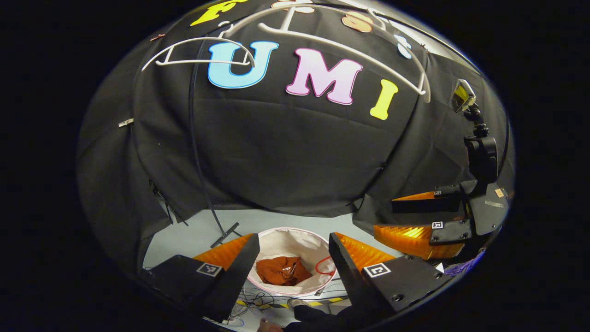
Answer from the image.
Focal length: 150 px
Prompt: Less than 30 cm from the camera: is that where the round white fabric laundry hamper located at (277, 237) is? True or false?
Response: False.

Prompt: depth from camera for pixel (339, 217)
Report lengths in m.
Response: 1.201 m.

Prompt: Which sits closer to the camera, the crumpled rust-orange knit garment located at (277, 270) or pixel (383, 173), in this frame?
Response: The crumpled rust-orange knit garment located at (277, 270).

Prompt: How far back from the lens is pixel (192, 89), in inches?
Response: 12.9 in.

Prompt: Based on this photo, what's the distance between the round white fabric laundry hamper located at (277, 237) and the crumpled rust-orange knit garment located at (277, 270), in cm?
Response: 24.9 cm.

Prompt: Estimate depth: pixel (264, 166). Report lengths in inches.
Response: 33.3 in.

